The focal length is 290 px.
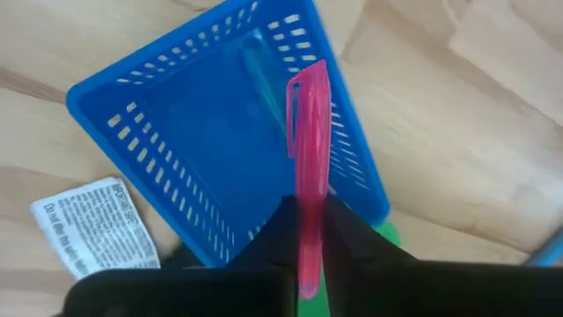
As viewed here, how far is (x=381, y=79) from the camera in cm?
21.6

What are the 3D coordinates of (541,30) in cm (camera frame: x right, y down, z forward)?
(22.3, -11.0, 24.0)

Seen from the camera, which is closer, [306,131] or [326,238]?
[326,238]

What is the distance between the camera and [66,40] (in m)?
0.154

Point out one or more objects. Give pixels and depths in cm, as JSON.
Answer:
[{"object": "pink marker", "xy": [310, 167], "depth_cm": 10.2}, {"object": "blue bin", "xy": [176, 132], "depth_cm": 18.7}]

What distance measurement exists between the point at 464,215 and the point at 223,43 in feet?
0.969

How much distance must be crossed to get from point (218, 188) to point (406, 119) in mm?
162

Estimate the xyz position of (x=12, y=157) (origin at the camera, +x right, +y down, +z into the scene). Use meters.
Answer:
(-0.158, -0.002, 0.168)

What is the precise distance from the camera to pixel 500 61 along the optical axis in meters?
0.240

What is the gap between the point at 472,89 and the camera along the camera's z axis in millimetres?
243

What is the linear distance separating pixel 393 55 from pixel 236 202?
162 millimetres

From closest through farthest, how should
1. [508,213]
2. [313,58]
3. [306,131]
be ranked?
[306,131], [313,58], [508,213]

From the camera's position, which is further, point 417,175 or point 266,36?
point 417,175

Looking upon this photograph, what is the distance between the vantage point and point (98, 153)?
18.0 cm

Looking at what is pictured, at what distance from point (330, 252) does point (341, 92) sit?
3.56 inches

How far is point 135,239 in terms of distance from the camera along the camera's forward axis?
204 millimetres

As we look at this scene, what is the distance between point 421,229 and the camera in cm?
29.0

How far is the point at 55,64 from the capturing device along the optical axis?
0.514 ft
